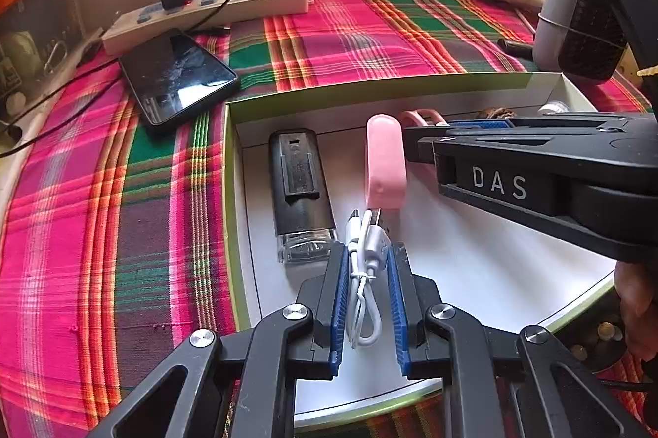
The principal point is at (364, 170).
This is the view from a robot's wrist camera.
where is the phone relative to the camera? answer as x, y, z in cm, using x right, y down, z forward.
(-14.7, -7.4, 19.3)
